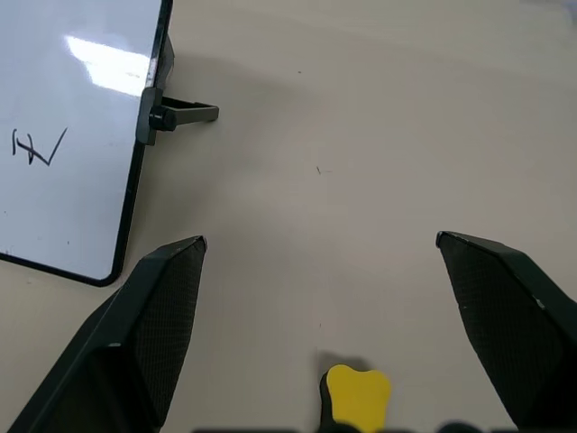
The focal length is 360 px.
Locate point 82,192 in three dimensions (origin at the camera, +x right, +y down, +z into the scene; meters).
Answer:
(-0.117, -0.014, 0.206)

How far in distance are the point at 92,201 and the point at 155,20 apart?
107mm

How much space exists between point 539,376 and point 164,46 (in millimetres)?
215

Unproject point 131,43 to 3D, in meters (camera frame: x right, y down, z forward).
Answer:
(-0.083, -0.093, 0.191)

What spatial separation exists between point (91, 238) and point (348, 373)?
165 millimetres

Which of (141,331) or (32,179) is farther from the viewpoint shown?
(32,179)

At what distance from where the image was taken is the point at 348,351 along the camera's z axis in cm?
20.8

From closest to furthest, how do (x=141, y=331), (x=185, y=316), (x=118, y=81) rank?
(x=141, y=331) < (x=185, y=316) < (x=118, y=81)

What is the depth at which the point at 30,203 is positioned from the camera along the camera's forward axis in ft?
0.68

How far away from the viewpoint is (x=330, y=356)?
206 mm

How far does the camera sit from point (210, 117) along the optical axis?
24.3 cm

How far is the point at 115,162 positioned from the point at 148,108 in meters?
0.04

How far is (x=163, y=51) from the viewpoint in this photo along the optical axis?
19.8cm

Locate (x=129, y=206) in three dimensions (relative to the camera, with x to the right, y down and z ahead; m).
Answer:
(-0.090, -0.006, 0.207)

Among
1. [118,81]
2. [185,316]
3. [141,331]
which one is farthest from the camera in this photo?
[118,81]

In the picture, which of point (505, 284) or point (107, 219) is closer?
point (505, 284)

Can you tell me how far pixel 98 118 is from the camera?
0.649 feet

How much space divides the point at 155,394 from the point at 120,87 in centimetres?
17.8

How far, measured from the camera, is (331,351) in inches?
8.18

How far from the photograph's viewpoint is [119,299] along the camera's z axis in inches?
2.54

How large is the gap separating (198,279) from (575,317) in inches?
3.33

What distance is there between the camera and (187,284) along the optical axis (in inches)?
3.43
